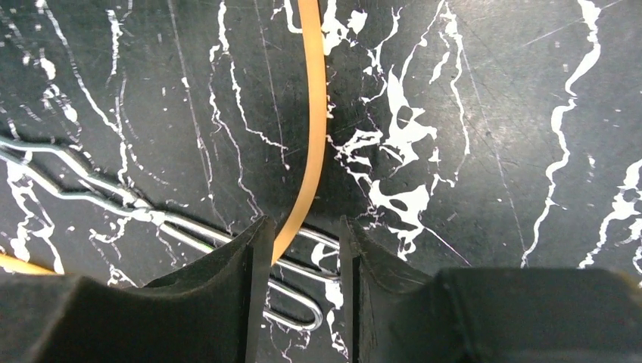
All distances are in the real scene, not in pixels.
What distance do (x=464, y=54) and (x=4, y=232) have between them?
11.63 inches

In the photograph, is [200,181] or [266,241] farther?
[200,181]

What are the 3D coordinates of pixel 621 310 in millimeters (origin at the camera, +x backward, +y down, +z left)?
(-32, 12, -29)

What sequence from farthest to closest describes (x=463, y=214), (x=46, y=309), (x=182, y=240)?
(x=182, y=240), (x=463, y=214), (x=46, y=309)

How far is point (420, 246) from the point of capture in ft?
0.55

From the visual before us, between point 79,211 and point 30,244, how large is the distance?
6.1cm

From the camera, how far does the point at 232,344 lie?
0.08m

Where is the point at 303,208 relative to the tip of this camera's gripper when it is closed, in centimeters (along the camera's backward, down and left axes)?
(-1.5, -0.6, 0.1)

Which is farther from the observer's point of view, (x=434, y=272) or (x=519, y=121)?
(x=434, y=272)

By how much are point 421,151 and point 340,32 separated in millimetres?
59

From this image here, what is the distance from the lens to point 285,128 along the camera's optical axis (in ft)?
0.49

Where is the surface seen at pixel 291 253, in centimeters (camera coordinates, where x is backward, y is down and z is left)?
(-18.4, 3.9, 1.7)

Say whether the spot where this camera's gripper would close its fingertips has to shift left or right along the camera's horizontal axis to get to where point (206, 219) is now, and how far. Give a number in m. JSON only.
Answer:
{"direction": "left", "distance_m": 0.056}

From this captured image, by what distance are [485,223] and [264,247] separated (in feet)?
0.34

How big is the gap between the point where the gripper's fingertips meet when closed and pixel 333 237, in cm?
2.9

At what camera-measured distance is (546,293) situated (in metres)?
0.03

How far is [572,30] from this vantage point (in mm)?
112

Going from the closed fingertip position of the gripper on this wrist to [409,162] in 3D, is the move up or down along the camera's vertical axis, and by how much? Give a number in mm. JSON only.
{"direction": "up", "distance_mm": 27}

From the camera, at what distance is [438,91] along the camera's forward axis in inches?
5.09

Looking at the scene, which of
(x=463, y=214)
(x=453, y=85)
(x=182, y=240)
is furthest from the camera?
(x=182, y=240)

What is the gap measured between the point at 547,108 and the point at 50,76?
0.22m

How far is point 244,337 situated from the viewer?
9.4 centimetres

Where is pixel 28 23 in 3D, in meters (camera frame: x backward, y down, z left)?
(-0.145, -0.072, 0.131)

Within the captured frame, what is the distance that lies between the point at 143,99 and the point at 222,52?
0.157ft

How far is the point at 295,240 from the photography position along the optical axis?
0.584ft

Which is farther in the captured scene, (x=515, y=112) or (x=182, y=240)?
(x=182, y=240)

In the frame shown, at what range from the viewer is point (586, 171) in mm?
134
